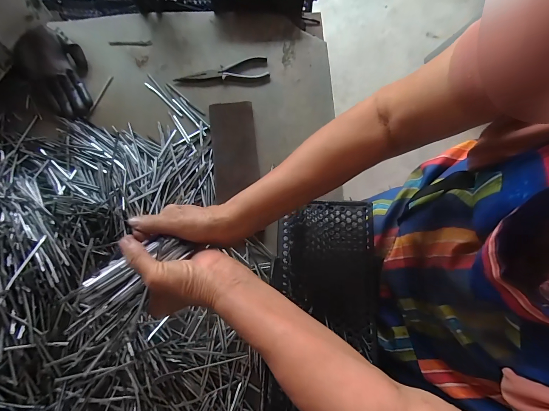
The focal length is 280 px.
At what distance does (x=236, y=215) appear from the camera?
323 mm

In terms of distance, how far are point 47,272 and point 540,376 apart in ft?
1.936

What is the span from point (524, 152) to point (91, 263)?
1.859ft

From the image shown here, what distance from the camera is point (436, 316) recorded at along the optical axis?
0.387 m

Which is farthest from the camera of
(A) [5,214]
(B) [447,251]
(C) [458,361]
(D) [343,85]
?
(D) [343,85]

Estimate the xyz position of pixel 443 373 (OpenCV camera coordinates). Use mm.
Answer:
(252, 252, 420)

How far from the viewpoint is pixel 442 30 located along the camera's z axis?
1161 mm

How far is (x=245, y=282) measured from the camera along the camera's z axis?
0.975 feet

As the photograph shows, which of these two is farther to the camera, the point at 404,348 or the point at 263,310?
the point at 404,348

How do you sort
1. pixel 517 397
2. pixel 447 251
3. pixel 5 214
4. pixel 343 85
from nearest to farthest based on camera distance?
pixel 517 397 → pixel 447 251 → pixel 5 214 → pixel 343 85

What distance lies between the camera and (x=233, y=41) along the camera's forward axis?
587mm

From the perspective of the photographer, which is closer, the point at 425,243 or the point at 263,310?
the point at 263,310

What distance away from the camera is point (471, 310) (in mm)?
313

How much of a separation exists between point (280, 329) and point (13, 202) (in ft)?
1.589

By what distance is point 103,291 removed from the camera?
0.963 feet

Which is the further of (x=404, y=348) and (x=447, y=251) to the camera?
(x=404, y=348)

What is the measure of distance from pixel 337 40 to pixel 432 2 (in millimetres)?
482

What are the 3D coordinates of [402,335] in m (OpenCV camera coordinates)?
(0.210, 0.215, 0.464)

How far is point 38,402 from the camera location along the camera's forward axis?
421 mm

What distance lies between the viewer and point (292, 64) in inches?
22.58

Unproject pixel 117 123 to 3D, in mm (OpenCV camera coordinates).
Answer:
(-313, -163, 560)

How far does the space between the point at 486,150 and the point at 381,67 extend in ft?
3.386

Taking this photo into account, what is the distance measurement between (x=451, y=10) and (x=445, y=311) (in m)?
1.377
